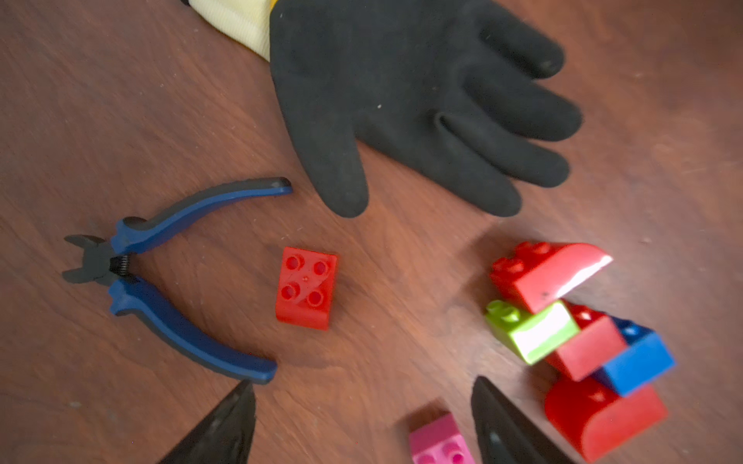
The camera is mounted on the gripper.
What's the real length of the loose red brick at (306,287), longest dimension? -> Estimated 1.7 in.
What does the loose red brick at (306,287) measure across? -> Maybe 1.2 in.
Please determine how far apart the pink brick at (436,440) and the loose red brick at (306,287) are. -> Straight line: 4.6 in.
